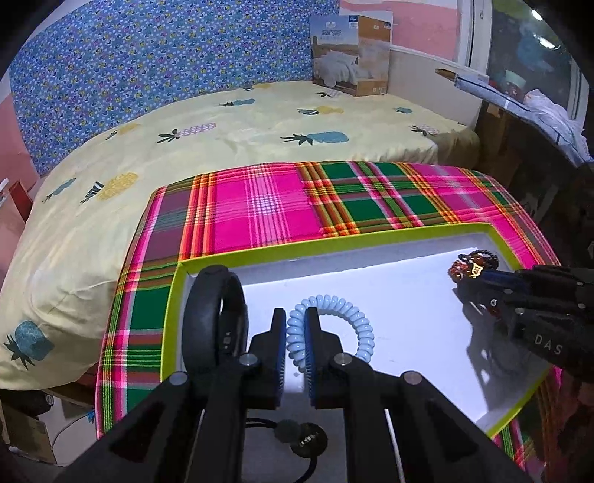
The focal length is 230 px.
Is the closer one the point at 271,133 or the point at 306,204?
the point at 306,204

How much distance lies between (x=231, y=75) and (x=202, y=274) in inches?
51.32

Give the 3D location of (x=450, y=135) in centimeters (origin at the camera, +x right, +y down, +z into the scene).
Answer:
(62.6, -47.6, 65.8)

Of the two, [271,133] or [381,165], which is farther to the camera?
[271,133]

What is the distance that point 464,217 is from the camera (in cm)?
21.9

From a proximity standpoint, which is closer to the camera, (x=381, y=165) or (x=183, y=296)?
(x=183, y=296)

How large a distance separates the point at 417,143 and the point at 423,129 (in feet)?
0.695

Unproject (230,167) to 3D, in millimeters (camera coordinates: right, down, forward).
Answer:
(-123, -171, 409)

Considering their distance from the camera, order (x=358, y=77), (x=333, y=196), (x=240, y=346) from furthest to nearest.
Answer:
(x=358, y=77)
(x=333, y=196)
(x=240, y=346)

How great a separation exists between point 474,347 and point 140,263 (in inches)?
11.08

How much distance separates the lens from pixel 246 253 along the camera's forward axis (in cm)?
14.1

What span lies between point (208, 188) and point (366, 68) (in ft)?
4.134

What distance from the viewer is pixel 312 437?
87mm

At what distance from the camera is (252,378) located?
0.071 metres

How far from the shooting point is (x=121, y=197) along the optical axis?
1.183ft

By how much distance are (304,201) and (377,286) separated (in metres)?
0.111

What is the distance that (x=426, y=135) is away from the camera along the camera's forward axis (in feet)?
2.044

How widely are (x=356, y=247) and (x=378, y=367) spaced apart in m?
0.082

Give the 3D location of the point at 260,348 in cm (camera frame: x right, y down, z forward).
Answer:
(-1.4, 3.8, 8.8)

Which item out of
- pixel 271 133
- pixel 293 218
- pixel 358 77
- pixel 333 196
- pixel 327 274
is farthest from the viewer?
pixel 358 77

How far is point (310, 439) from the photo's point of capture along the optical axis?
0.086 m

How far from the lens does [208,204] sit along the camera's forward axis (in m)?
0.218

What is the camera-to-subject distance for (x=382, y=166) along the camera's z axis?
276 millimetres
